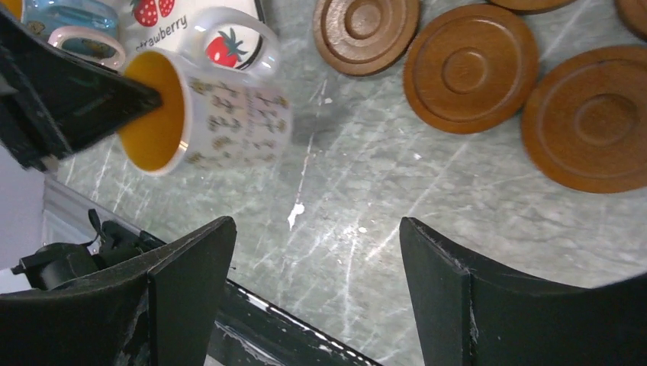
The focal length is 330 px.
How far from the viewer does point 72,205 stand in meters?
0.585

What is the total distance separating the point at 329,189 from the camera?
364 mm

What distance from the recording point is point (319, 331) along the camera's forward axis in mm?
386

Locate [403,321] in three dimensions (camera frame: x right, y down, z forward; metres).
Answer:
(0.077, 0.144, 0.339)

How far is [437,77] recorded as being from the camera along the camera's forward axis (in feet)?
0.977

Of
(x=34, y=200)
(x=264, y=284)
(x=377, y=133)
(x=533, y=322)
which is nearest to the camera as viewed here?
(x=533, y=322)

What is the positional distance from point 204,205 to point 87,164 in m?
0.278

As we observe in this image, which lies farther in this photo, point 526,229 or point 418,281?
point 526,229

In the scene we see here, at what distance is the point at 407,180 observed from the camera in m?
0.326

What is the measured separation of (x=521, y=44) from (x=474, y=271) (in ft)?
0.841

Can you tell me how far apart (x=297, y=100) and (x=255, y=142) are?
0.129m

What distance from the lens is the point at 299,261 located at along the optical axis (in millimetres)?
389

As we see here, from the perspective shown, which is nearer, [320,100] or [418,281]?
[418,281]

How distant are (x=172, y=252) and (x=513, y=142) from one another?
28.1 cm

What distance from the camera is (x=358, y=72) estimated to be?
12.90 inches

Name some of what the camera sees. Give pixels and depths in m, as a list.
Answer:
- held cup (205, 114): 0.216 m

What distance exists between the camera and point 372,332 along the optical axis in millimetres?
355

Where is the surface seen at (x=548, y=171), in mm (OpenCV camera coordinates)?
(177, -8, 265)
